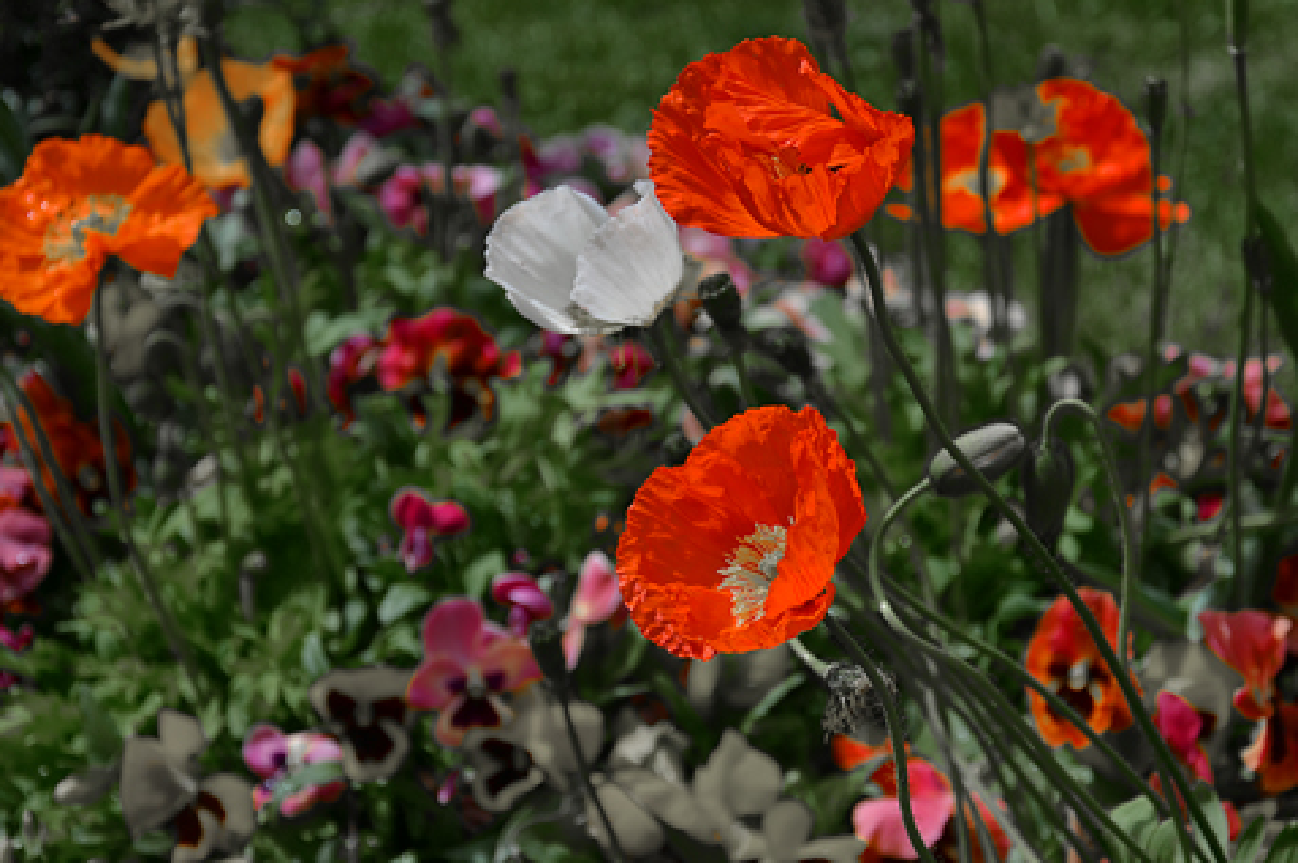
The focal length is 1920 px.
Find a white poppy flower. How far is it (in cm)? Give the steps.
Location: (587, 261)
Opposite edges: (484, 256), (688, 267)
Size in the image = √((688 - 484)² + (267 - 256)²) = 204 px
Real size ≈ 4.8 cm
Distance from the camera = focal length · real size / size in the image = 1920 · 4.8 / 204 = 45.2 cm
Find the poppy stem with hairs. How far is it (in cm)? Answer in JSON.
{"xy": [1052, 573], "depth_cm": 42.3}
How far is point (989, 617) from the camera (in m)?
0.72
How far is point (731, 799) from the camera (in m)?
0.61
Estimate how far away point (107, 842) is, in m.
0.65
